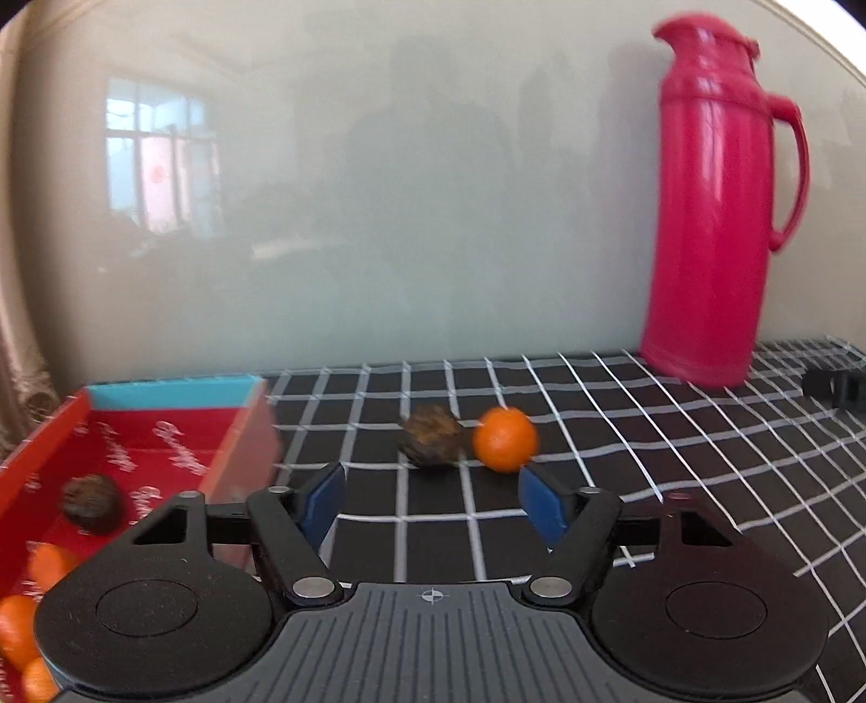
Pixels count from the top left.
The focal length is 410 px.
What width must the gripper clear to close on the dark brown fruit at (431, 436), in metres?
About 0.043 m
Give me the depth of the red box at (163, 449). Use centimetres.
About 25.6 cm
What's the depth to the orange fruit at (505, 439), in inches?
About 9.2 in
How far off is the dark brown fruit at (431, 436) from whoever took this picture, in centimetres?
About 24.8 cm
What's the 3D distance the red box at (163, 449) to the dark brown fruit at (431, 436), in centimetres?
About 20.7 cm
